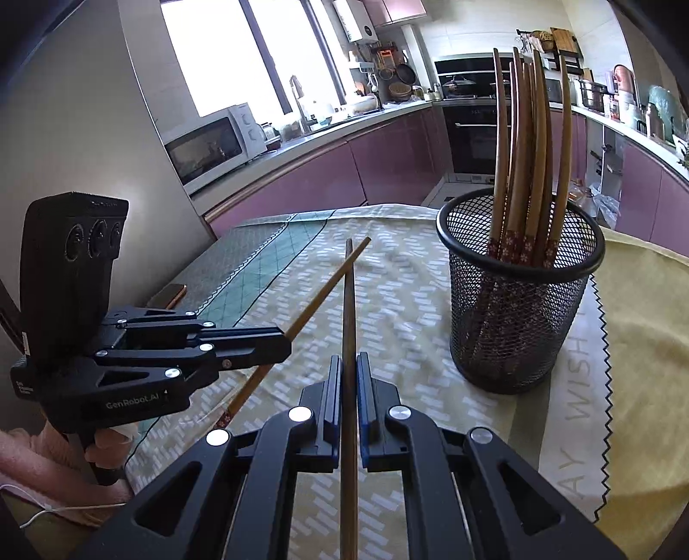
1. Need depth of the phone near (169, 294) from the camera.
The phone near (169, 294) sits about 14.7 inches away.
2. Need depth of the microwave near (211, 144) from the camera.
The microwave near (211, 144) sits about 28.5 inches away.
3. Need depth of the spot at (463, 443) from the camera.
The spot at (463, 443) sits about 2.6 inches away.
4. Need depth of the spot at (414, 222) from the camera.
The spot at (414, 222) sits about 12.0 inches away.
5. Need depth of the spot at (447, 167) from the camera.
The spot at (447, 167) sits about 81.1 inches away.
